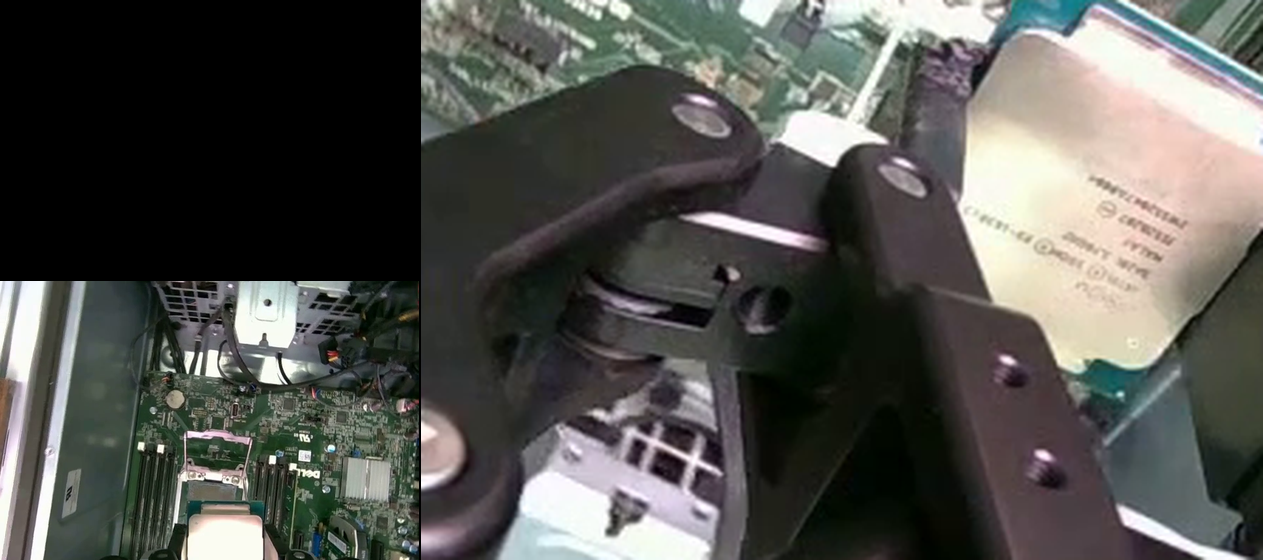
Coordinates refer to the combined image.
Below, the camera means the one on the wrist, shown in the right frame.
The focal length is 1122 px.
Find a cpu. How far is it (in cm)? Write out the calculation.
Location: (1131, 191)
Opposite edges: (969, 98), (1235, 265)
Apparent size = √((1235 − 969)² + (265 − 98)²) = 314 px
Physical size ≈ 4.3 cm
Distance = focal length × physical size ÷ apparent size = 1122 × 4.3 ÷ 314 = 15.4 cm
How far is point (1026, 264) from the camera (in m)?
0.151
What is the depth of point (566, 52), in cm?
27.3
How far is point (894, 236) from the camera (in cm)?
10.2
